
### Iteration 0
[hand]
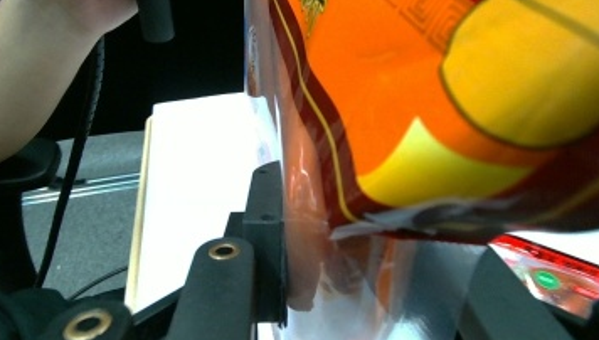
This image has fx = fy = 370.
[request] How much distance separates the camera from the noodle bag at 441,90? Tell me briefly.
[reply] Estimated at 3.7cm.
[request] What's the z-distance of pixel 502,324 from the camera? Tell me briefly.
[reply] Roughly 5.7cm.
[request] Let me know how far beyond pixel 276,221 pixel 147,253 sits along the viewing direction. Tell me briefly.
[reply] Around 26.0cm deeper.
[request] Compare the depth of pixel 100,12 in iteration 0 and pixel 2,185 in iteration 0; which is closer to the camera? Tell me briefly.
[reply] Pixel 100,12 in iteration 0, it seems.

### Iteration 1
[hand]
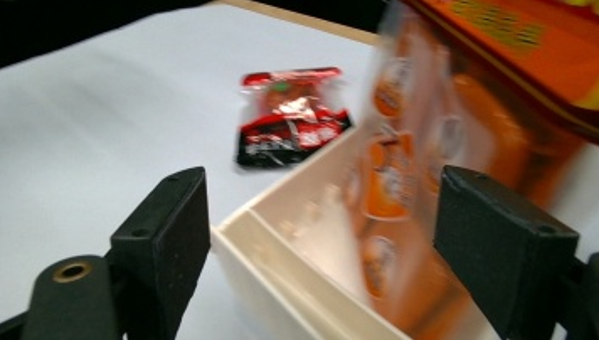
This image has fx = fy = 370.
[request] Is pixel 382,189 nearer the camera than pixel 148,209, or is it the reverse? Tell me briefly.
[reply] That's pixel 148,209.
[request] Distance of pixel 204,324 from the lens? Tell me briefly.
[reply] Roughly 23.4cm from the viewpoint.
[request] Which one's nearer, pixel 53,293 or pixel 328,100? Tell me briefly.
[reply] Pixel 53,293 is nearer.
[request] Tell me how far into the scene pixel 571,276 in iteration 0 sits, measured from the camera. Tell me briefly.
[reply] I'd say 29.7cm.
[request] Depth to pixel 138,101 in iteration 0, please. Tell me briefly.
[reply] It's roughly 138.0cm from the lens.

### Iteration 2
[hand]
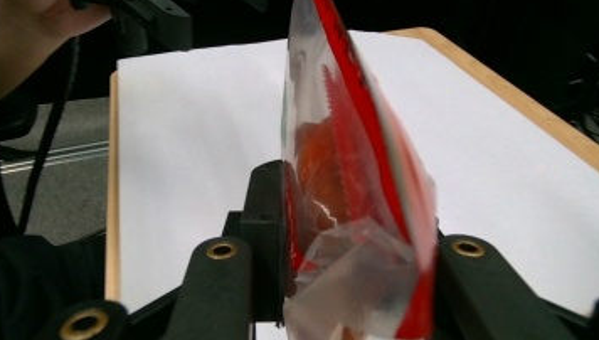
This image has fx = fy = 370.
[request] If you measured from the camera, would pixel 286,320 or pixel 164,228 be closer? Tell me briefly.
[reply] Pixel 286,320, I think.

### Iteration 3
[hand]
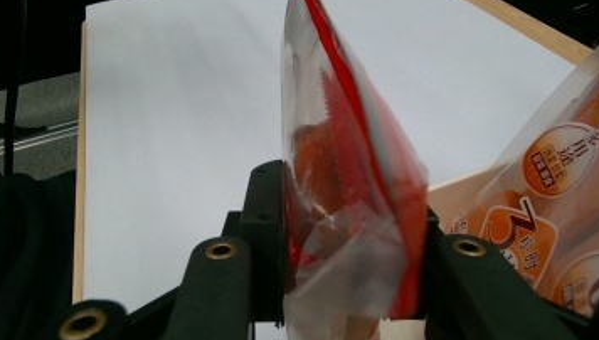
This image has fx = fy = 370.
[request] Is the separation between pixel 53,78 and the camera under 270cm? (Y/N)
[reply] Y
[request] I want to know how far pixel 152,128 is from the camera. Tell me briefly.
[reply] Roughly 36.2cm.
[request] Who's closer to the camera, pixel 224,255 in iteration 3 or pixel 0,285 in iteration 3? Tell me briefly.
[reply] pixel 224,255 in iteration 3
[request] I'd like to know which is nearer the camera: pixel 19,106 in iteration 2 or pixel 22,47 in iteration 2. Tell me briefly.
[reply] That would be pixel 22,47 in iteration 2.
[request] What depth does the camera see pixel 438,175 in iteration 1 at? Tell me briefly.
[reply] Somewhere near 16.8cm.
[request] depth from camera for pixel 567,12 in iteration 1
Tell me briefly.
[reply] Somewhere near 11.6cm.
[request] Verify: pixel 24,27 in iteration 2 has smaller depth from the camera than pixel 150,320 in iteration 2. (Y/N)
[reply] N
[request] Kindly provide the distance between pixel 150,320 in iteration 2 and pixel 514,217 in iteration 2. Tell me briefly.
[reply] Best guess: 38.3cm.
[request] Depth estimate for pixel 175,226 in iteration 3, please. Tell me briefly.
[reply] About 28.5cm.
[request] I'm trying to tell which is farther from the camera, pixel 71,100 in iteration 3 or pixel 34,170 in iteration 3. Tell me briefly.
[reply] The farther one is pixel 71,100 in iteration 3.
